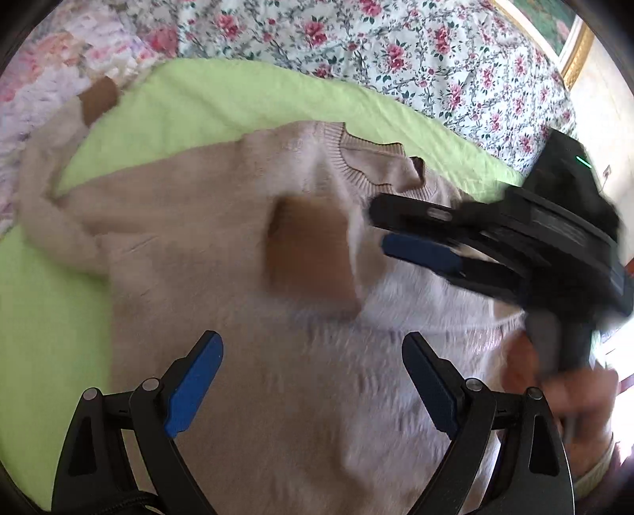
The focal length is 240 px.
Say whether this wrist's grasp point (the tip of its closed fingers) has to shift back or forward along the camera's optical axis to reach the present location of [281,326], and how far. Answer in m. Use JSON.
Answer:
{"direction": "forward", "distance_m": 0.034}

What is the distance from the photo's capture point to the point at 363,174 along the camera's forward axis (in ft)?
0.918

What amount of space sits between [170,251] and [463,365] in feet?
0.899

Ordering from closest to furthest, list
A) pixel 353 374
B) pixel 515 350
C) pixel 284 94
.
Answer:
pixel 353 374 < pixel 515 350 < pixel 284 94

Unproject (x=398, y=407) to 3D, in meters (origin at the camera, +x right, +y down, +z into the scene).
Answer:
(0.067, 0.110, 0.162)

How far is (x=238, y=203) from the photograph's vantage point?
0.652ft

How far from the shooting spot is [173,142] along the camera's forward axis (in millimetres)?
225

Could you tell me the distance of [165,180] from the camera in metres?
0.207

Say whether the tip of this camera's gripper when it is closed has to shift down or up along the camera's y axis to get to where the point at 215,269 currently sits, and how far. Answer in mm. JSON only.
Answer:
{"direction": "up", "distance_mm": 33}

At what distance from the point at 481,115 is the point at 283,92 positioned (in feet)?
1.411

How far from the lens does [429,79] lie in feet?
1.061

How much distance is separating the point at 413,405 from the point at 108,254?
0.838 ft

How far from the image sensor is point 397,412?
0.522 ft

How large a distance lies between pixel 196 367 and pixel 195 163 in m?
0.223

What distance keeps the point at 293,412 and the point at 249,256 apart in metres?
0.111

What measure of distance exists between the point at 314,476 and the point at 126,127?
16.23 inches

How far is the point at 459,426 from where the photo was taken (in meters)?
0.052

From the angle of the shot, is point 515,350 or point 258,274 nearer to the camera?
point 258,274

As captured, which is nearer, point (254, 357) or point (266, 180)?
point (254, 357)

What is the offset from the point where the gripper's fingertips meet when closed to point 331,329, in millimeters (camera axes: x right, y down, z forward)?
(14, 11, 45)

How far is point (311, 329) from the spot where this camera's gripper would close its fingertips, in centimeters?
4.2

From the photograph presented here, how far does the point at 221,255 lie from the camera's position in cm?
16.1

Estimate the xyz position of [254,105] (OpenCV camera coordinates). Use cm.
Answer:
(-8.0, -22.1, 27.9)

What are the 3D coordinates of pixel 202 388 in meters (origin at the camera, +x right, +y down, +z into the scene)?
(-0.044, 0.049, 0.082)

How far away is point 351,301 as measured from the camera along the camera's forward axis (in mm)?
185

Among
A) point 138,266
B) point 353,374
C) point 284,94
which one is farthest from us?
point 284,94
